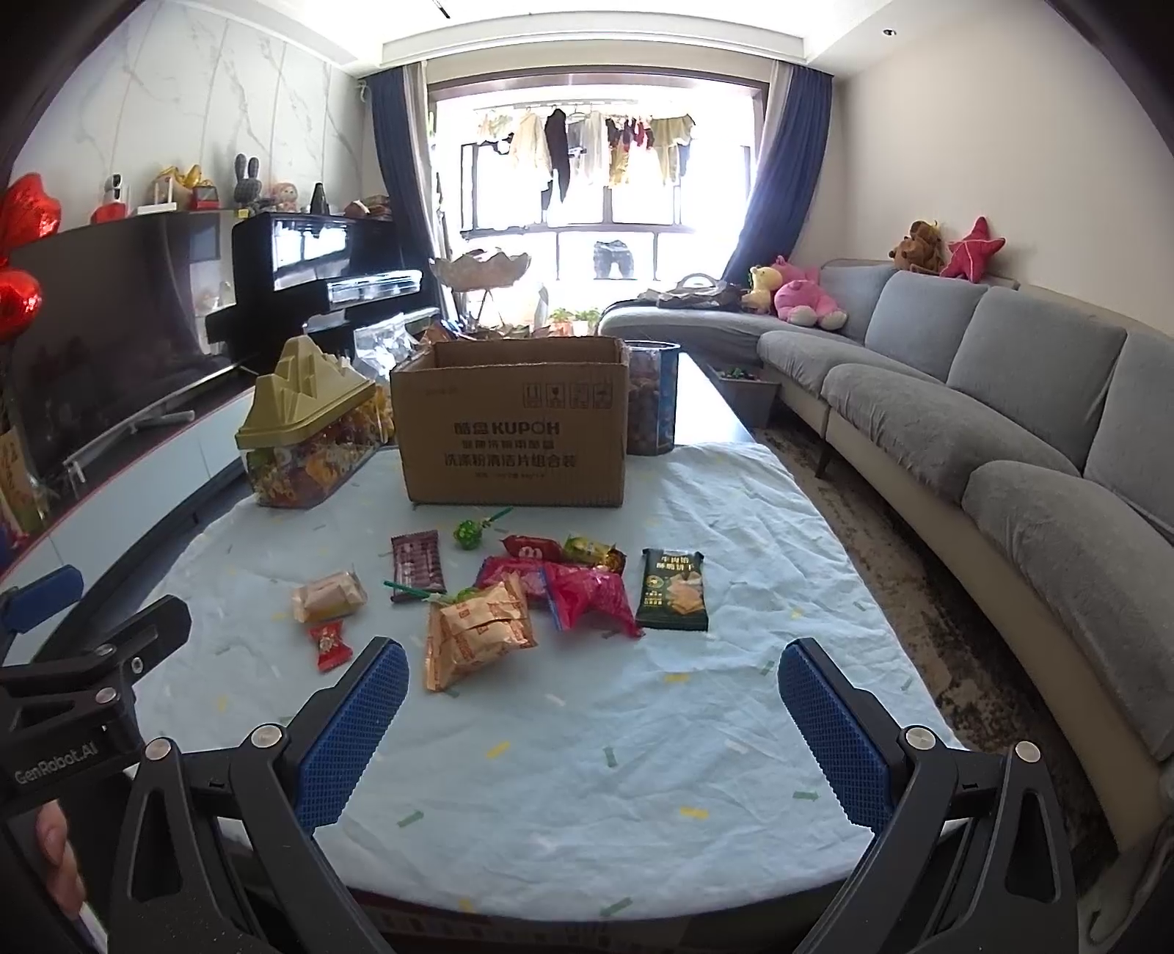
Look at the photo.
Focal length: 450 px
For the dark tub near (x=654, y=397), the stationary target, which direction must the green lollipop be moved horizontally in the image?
right
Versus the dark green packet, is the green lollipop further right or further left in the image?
left
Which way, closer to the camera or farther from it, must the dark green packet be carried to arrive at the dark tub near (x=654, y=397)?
farther
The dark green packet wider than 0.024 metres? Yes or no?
yes
